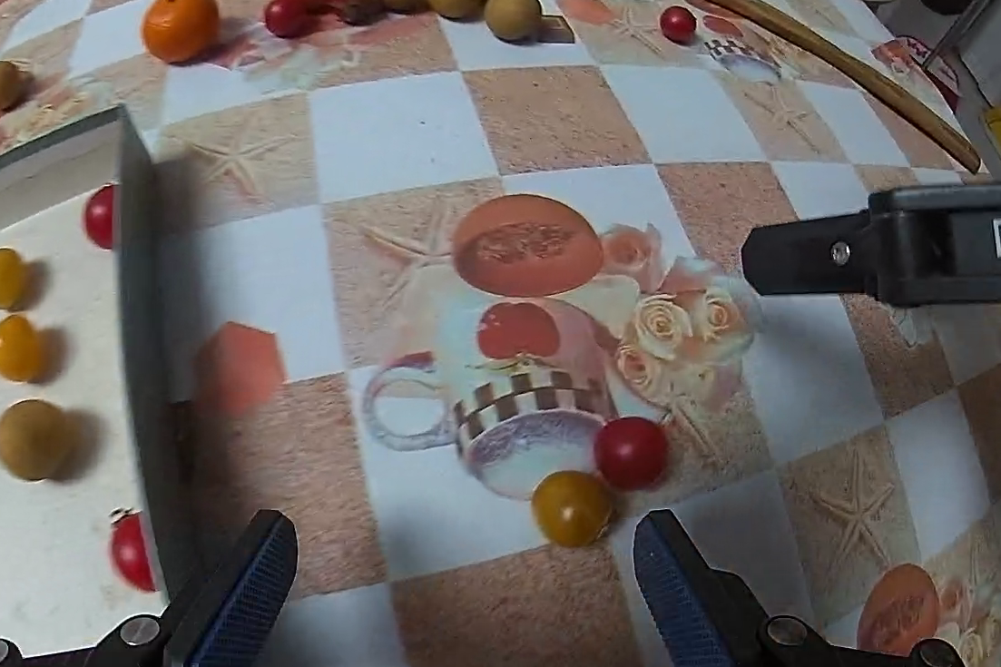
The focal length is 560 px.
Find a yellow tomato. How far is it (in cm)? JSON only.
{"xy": [570, 507], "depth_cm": 14.4}
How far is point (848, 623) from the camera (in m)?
0.151
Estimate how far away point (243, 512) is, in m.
0.151
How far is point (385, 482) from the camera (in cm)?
15.8
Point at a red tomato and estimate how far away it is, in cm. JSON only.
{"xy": [632, 451], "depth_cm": 15.2}
